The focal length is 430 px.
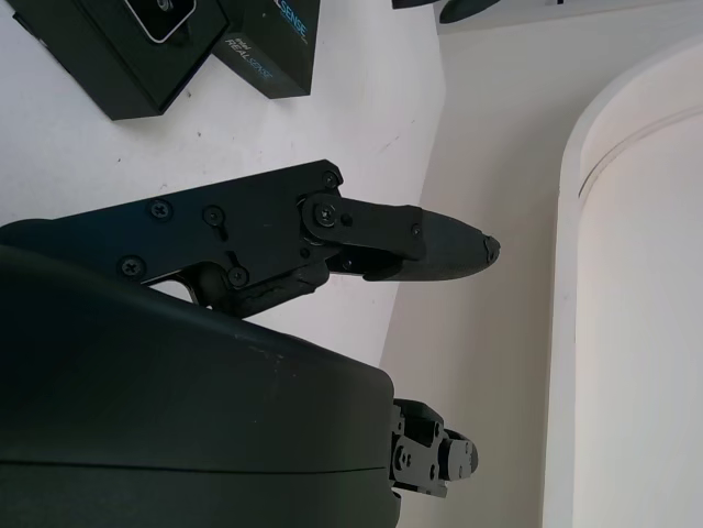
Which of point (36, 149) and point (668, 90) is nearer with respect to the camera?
point (36, 149)

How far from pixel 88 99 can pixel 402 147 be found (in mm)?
525

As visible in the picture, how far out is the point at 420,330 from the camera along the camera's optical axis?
3.200ft

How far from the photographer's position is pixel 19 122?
0.638 feet

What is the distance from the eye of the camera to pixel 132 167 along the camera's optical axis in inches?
9.80

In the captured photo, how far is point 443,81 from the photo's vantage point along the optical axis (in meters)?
0.884

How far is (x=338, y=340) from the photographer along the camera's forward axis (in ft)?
1.763

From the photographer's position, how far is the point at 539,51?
3.849 ft

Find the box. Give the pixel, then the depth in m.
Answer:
[122, 55], 0.193 m

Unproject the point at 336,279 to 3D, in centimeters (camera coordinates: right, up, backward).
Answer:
(-2.8, -1.7, -51.6)

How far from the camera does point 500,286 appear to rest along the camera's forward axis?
95.8cm

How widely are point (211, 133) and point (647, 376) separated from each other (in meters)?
0.811

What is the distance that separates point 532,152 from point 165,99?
1.027 meters

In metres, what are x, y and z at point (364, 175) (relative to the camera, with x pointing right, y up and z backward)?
(0.005, 0.116, -0.560)

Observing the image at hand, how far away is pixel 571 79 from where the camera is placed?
1104 mm

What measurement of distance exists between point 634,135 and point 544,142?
0.631 feet

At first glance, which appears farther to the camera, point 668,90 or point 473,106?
point 473,106

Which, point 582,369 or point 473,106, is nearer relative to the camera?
point 582,369
